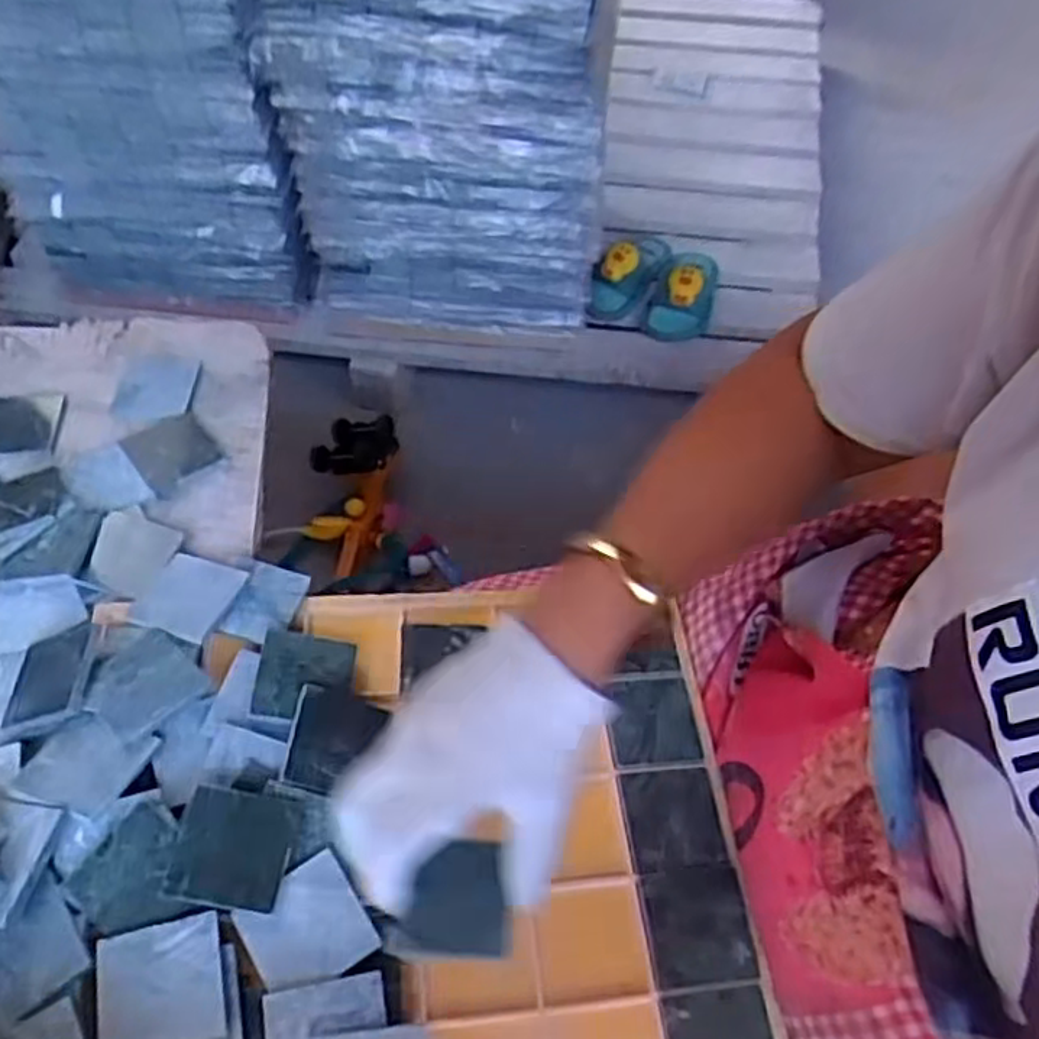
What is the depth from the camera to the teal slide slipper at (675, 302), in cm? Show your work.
Opposite edges: (679, 254), (679, 341)
True size parallel to the image plane ~ 12.5 cm
Size in pixels = 341 - 254 = 87 px
Focal length ~ 900 px
Distance = focal length * true size / size in pixels = 900 * 12.5 / 87 = 129.3 cm
